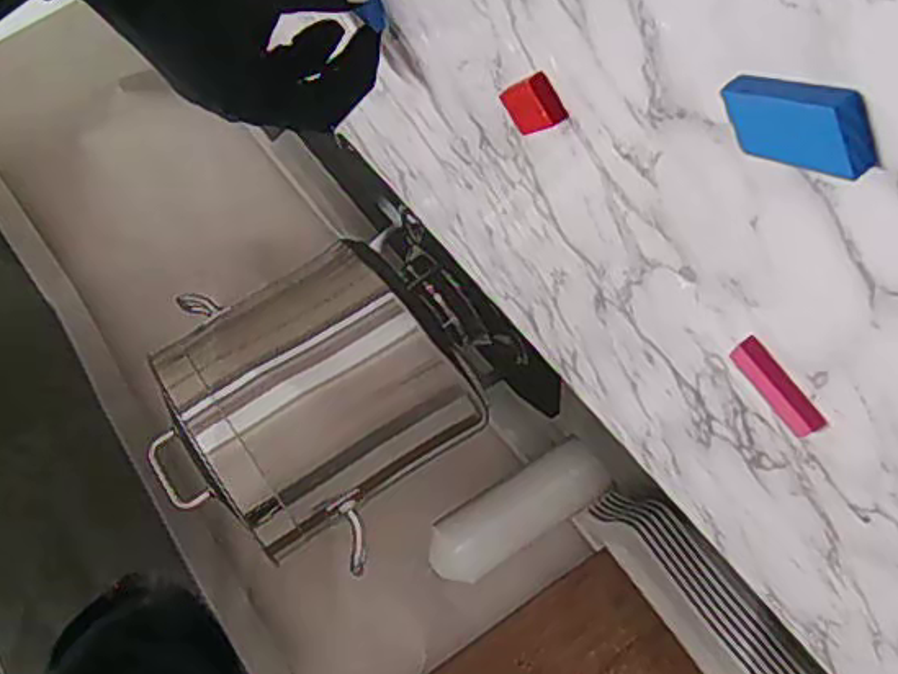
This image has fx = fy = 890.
Sorting the red domino at pixel (772, 381) and the blue domino at pixel (802, 123) by pixel row counted from the top, smallest first, which ends up first in the list: the red domino at pixel (772, 381) or the blue domino at pixel (802, 123)?
1) the red domino
2) the blue domino
2

To look directly at the blue domino at pixel (802, 123), should a person sharing the camera's viewpoint turn right or left?
1) right
2) left
1

Raising the minimum range of a depth filter until one of the blue domino at pixel (802, 123) or the red domino at pixel (772, 381) is dropped, which goes first?
1) the red domino
2) the blue domino
2

